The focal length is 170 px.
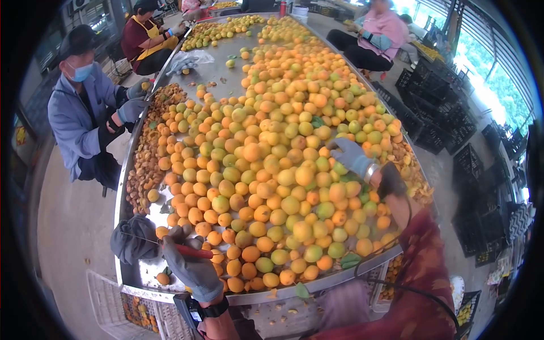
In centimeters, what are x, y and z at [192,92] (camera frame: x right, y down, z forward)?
(-38.3, -33.0, 68.8)

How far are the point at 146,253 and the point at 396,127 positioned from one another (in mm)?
881

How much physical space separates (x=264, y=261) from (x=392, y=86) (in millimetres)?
2128

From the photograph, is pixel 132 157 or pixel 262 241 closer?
pixel 262 241

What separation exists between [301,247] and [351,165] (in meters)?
0.231

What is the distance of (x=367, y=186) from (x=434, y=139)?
129.2cm

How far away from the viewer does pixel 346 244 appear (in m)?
0.397

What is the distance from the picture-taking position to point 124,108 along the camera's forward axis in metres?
0.444

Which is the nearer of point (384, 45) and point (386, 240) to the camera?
point (386, 240)

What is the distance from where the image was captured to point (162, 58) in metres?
0.906

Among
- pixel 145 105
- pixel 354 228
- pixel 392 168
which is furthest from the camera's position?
pixel 145 105

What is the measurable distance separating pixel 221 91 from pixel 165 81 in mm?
378

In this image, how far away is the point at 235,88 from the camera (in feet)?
2.332

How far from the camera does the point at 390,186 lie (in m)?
0.303

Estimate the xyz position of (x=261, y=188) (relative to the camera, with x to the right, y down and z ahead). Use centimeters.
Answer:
(-3.3, 6.0, 41.2)

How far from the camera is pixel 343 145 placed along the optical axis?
41.9 centimetres

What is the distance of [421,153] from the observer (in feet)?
3.621

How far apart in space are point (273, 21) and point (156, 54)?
3.489 feet

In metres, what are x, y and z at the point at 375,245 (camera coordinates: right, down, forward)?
(0.263, 0.214, 0.363)

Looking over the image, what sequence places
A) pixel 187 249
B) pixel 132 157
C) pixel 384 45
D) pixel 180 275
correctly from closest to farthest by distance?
pixel 180 275
pixel 187 249
pixel 132 157
pixel 384 45

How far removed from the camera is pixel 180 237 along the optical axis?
0.815 feet

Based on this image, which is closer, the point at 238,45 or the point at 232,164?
the point at 232,164

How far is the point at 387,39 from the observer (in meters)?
0.851
